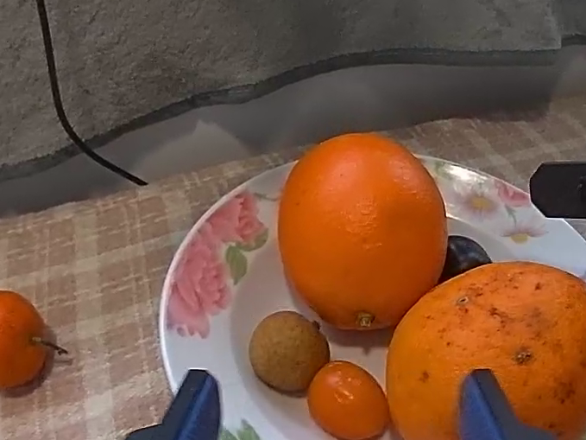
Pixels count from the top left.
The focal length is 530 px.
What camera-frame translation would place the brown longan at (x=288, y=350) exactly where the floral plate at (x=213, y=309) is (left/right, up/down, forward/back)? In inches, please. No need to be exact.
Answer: 1 inch left, then 0 inches up, then 1 inch forward
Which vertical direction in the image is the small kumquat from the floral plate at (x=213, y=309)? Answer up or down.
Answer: Down
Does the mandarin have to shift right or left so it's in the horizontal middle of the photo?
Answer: Right
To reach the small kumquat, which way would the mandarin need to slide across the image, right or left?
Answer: Right
